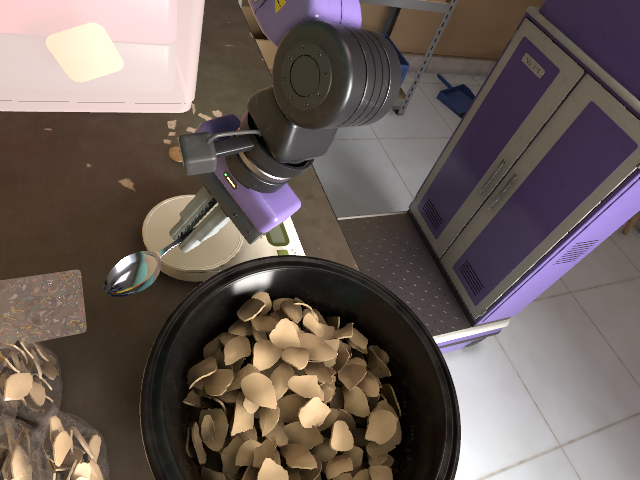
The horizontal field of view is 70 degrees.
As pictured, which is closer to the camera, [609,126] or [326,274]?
[326,274]

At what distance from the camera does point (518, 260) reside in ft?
4.014

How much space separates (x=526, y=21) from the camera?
3.692 ft

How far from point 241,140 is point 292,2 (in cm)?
10.6

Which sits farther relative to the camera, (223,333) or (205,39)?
(205,39)

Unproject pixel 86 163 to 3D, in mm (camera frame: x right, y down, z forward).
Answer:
(-385, -126, 750)

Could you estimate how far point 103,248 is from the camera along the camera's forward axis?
0.660 meters

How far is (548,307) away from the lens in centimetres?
184.8

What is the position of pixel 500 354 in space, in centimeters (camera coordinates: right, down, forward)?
(65.0, 41.2, 163.6)

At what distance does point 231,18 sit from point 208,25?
0.267 feet

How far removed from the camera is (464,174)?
4.515ft

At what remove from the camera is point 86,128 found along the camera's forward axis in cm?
79.9

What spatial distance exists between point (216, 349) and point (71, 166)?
0.424 meters

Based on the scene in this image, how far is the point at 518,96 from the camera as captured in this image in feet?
3.834

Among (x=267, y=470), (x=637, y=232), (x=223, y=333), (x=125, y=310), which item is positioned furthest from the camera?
(x=637, y=232)

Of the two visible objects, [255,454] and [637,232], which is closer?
[255,454]

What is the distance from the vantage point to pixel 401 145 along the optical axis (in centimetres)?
228.7

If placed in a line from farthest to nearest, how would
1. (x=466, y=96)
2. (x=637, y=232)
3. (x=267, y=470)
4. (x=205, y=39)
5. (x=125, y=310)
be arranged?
(x=466, y=96) → (x=637, y=232) → (x=205, y=39) → (x=125, y=310) → (x=267, y=470)

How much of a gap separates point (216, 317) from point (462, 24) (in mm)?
2687

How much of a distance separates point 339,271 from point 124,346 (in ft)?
0.956

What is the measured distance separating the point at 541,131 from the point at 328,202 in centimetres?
62.8

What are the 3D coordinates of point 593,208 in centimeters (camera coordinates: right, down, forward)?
(61.4, -7.1, 102.0)

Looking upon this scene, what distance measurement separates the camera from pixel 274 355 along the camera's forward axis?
52.6cm
